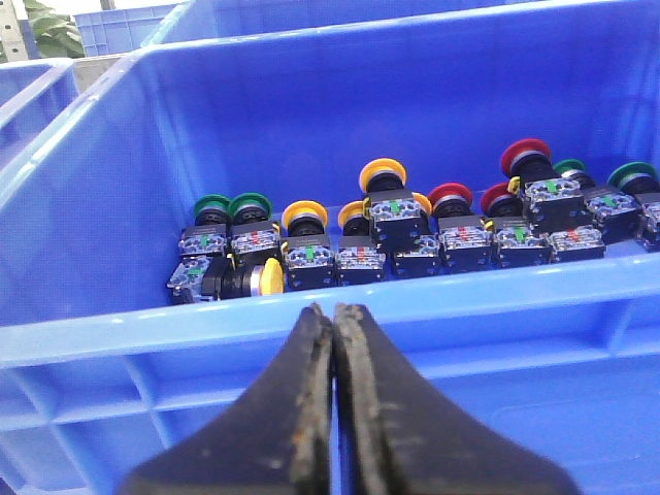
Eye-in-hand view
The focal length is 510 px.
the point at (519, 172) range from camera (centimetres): 40.4
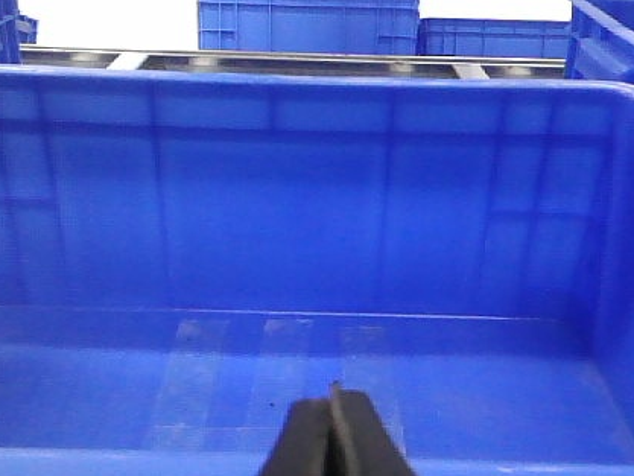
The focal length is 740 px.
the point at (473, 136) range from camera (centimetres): 42.4
